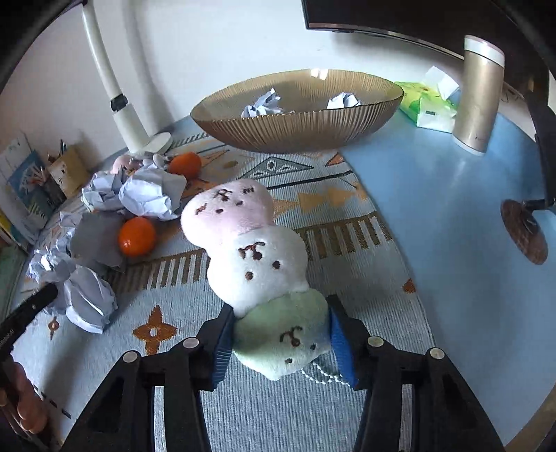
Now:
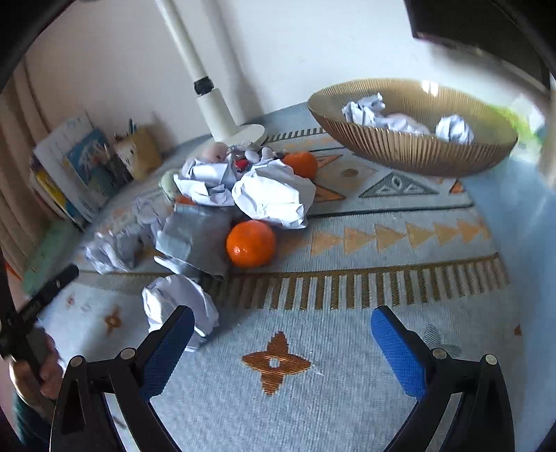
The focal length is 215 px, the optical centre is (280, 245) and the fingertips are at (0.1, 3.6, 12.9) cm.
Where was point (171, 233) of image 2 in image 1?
[79, 237]
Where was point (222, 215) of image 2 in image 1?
[115, 217]
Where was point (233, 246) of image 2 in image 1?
[123, 241]
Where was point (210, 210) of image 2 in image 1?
[106, 214]
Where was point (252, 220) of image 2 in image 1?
[136, 217]
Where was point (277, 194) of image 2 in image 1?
[148, 192]
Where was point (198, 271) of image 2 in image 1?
[102, 265]
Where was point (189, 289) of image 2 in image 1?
[90, 278]
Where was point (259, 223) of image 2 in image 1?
[141, 218]
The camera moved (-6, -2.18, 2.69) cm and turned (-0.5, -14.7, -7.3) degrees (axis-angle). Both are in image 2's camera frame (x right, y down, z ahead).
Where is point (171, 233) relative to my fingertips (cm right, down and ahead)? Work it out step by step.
In image 1: (79, 237)
Lens distortion: too large to triangulate
Estimated depth: about 14.6 cm
Right of the camera: about -8.2 cm
Down from the camera: about -0.9 cm
Offset = (right, down, depth) - fingertips = (-8.2, -0.9, 14.6) - (0.1, 3.6, 12.9) = (-8.3, -4.5, 1.7) cm
Would closing now pinch that exact spot? no
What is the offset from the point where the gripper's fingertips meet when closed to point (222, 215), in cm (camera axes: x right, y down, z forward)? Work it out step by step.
In image 1: (115, 217)
Lens distortion: too large to triangulate
Estimated depth: about 16.6 cm
Right of the camera = (x - centre x) * depth / focal length = (222 - 280) * 16.6 / 215 = -4.5 cm
Down from the camera = (y - centre y) * depth / focal length = (215 - 245) * 16.6 / 215 = -2.3 cm
Offset = (right, down, depth) - fingertips = (-4.5, -2.3, 16.6) - (0.1, 3.6, 12.9) = (-4.6, -5.9, 3.7) cm
Would closing now pinch that exact spot? no
